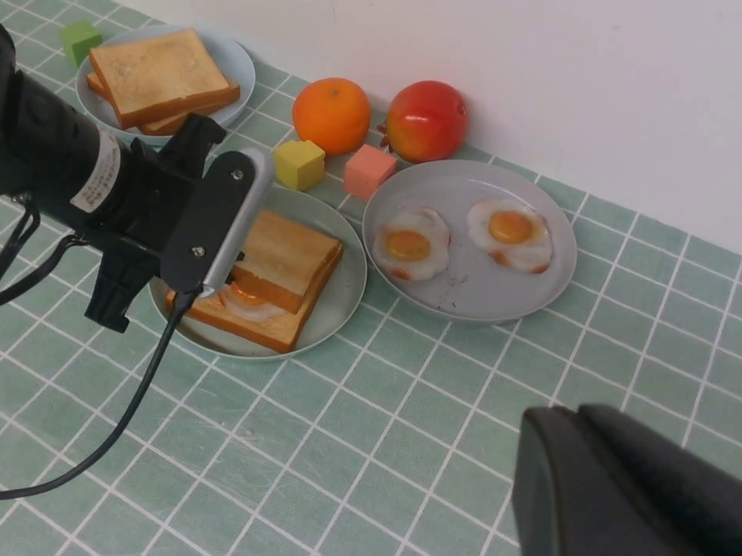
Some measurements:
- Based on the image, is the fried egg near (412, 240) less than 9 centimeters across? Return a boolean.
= true
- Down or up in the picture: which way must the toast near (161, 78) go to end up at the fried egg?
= down
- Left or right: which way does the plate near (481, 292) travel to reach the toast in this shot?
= left
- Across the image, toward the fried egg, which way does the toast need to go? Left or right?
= right
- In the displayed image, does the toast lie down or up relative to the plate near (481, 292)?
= up
